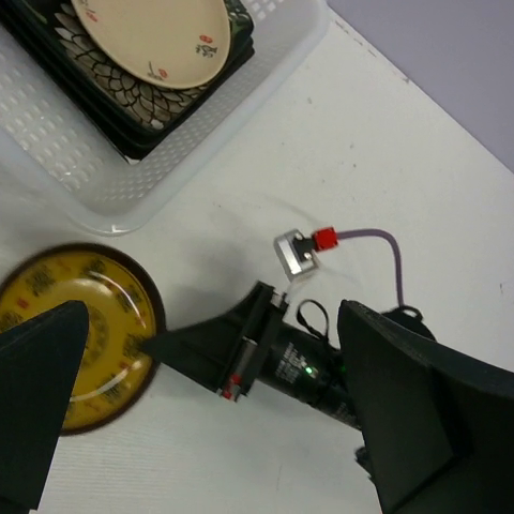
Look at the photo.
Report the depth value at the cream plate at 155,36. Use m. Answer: Looks like 0.354 m.
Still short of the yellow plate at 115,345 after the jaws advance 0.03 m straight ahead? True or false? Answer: True
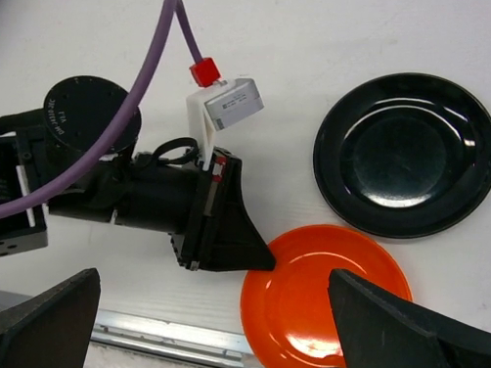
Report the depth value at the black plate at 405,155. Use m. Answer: Looks like 0.341 m.
